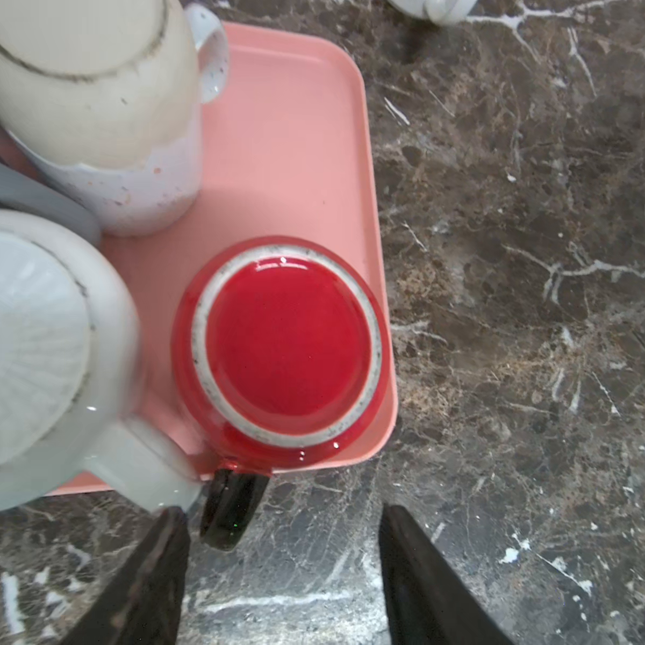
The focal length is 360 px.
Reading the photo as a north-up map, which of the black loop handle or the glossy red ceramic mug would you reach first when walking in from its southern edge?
the black loop handle

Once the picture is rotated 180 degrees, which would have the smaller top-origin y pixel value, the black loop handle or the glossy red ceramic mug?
the black loop handle

